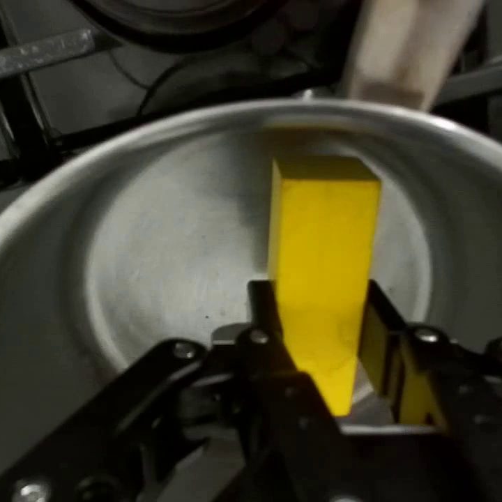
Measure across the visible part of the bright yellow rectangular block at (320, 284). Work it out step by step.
True size: about 2.9 cm
Edge pixels: (272, 281), (366, 288)
Size in the image = sqrt((366 - 272)^2 + (288 - 281)^2) = 94 px
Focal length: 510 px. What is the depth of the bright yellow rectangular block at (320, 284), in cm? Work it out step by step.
Depth = focal length * true size / size in the image = 510 * 2.9 / 94 = 15.7 cm
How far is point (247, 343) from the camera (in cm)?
12.4
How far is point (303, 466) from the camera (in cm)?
7.6
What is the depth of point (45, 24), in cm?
22.0
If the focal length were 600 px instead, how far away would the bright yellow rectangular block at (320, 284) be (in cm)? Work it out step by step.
Depth = focal length * true size / size in the image = 600 * 2.9 / 94 = 18.5 cm
